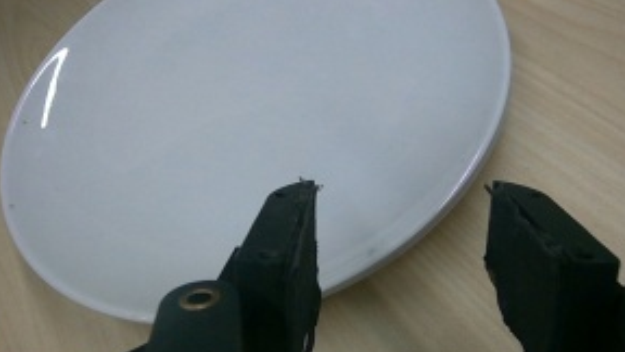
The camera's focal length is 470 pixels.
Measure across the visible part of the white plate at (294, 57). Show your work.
Real size ≈ 19.3 cm
Edges: (2, 156), (508, 77)
Apparent size = √((508 - 2)² + (156 - 77)²) = 512 px
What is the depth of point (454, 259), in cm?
15.4
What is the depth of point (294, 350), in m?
0.076
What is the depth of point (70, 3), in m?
0.282
